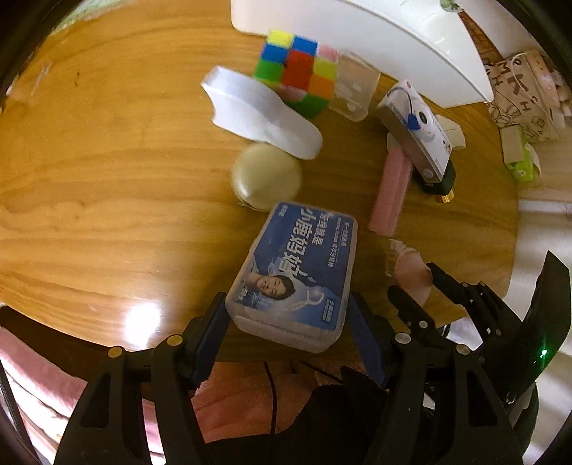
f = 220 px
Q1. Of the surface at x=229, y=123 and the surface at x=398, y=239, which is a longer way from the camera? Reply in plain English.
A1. It's the surface at x=398, y=239.

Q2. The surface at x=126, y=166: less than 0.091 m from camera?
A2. no

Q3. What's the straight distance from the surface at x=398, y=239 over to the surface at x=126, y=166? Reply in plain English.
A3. About 0.251 m, straight-line.

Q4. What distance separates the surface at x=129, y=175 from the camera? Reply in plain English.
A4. Somewhere near 0.135 m.

